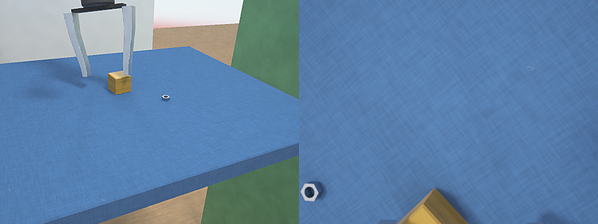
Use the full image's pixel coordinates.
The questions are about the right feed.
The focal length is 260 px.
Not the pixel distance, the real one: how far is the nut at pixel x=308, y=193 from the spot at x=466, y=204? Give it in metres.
0.121 m
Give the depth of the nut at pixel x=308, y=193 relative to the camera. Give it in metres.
0.198 m
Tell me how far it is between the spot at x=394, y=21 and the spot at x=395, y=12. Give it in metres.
0.006 m
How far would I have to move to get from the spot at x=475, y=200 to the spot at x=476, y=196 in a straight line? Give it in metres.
0.003 m
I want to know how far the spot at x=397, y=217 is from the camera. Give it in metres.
0.189 m
